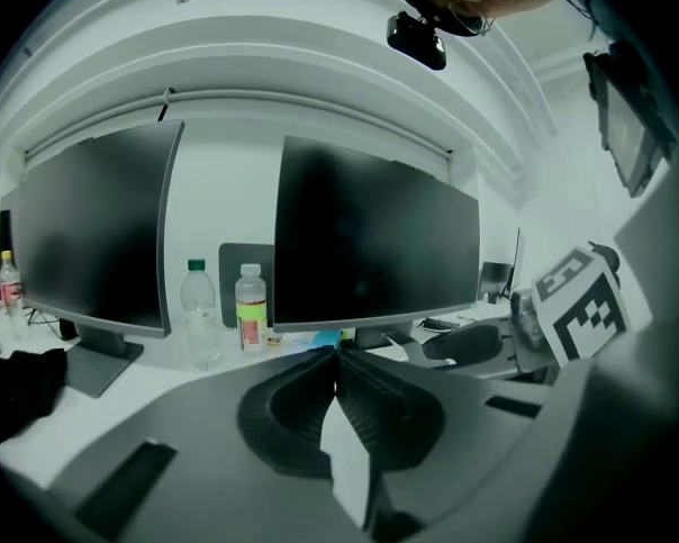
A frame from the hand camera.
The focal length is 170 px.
camera to the spot at pixel (289, 160) distance pls Answer: Approx. 22.6 cm.
Give me the depth of the spot at pixel (353, 229). Answer: Approx. 27.0 cm.
In terms of distance to the camera, which is greater: the spot at pixel (240, 326) or the spot at pixel (460, 350)? Answer: The spot at pixel (240, 326).
How far is the spot at pixel (368, 196) from me, looking through this camera? Answer: Approx. 27.4 cm.
